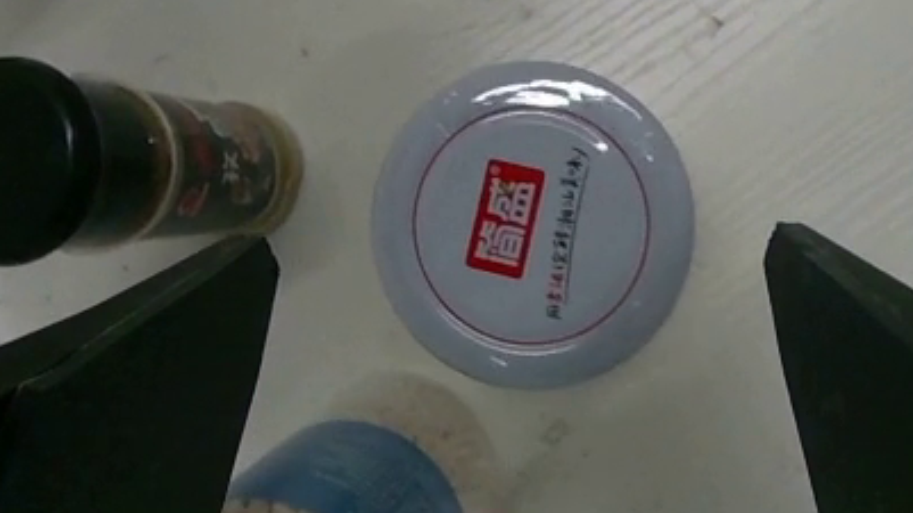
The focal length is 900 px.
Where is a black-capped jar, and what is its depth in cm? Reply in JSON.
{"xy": [35, 160], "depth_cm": 16.9}
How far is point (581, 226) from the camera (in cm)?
16.3
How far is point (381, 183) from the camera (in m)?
0.169
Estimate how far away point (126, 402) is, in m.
0.099
